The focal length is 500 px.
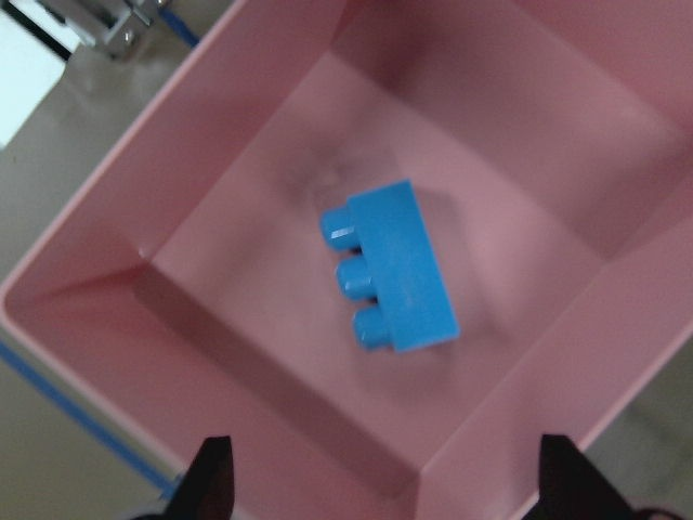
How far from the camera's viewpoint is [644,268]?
0.26 metres

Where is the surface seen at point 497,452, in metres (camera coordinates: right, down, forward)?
(0.076, 0.097, 0.257)

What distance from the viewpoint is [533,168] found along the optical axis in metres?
0.31

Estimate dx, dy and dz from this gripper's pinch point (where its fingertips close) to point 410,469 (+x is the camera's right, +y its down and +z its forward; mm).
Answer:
(26, 74, 157)

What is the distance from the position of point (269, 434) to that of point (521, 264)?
18.3 centimetres

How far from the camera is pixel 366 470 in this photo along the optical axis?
1.046ft

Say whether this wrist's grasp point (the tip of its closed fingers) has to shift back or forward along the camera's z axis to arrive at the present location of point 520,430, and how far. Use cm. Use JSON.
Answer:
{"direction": "forward", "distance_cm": 9.4}

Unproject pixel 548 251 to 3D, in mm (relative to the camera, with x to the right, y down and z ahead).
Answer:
(122, -6, 309)

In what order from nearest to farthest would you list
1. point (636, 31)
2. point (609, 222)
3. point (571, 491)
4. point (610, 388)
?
point (571, 491)
point (610, 388)
point (636, 31)
point (609, 222)

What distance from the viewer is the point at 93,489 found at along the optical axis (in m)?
0.33

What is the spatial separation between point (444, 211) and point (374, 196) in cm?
5.4

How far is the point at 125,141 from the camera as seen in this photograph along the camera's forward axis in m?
0.22

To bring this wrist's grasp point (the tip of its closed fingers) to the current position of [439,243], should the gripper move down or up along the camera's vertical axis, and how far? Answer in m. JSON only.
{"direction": "up", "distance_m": 0.069}

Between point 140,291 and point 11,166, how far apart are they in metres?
0.12

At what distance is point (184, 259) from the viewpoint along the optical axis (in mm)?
324

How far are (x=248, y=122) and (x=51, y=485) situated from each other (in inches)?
10.70

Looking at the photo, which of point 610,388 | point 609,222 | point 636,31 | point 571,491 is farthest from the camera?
point 609,222

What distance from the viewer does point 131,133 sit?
221 mm

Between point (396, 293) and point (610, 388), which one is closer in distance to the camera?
point (610, 388)

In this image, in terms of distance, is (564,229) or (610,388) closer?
(610,388)

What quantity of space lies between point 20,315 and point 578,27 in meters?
0.34

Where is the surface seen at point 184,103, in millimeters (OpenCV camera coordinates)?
(-77, -75, 236)

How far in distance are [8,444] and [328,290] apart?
9.43 inches

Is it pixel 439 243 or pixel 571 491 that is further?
pixel 439 243

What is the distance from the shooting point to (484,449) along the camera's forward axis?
0.27 m

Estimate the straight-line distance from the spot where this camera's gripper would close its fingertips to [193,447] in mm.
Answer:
121

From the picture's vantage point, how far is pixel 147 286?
32.6 centimetres
